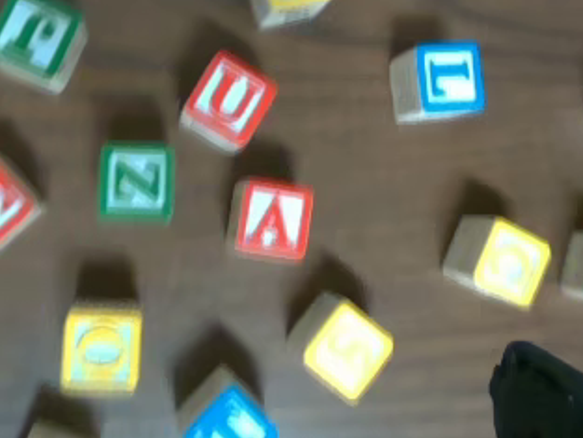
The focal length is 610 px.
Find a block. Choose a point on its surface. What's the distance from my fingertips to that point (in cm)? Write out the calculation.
Where the fingertips would meet: pixel (218, 376), depth ≈ 9.5 cm
Block: pixel (494, 261), depth ≈ 26.6 cm
Forward = object depth - fingertip depth = 26.6 - 9.5 = 17.1 cm
Right of the fingertips ≈ 12.0 cm
Down from the fingertips ≈ 1.0 cm
Straight-line distance = sqrt(forward^2 + right^2 + down^2) = sqrt(17.1^2 + 12.0^2 + 1.0^2) = 20.9 cm
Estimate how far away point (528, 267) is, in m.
0.267
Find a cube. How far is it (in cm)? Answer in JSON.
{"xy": [226, 425], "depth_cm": 24.5}
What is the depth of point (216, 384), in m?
0.258
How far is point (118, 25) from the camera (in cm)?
28.0
